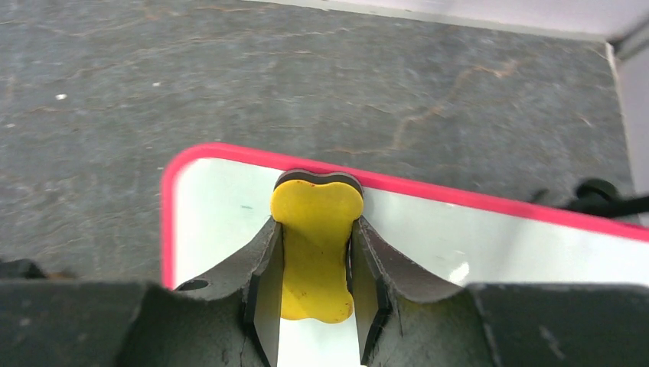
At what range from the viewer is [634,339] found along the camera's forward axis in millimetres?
31

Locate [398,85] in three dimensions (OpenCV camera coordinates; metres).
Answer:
(0.087, -0.115, 0.380)

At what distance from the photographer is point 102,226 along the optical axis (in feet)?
1.048

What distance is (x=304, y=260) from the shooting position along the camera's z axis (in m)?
0.139

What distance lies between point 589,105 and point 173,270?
476 mm

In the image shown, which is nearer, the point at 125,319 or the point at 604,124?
the point at 125,319

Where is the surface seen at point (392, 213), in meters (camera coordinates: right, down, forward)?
(0.032, 0.013, 0.154)

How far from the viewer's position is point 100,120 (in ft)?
1.133

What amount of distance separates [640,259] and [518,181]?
22.0 cm

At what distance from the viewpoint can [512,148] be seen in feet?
1.217

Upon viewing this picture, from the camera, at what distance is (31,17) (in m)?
0.369

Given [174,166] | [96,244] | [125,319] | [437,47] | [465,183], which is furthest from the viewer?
[437,47]

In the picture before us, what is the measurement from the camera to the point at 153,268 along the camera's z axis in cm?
31.3

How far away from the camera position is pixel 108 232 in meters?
0.318

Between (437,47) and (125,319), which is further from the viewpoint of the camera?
(437,47)

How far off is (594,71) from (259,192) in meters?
0.468

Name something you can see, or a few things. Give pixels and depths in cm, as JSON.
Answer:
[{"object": "yellow bone-shaped eraser", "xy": [317, 200], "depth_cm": 13.1}]
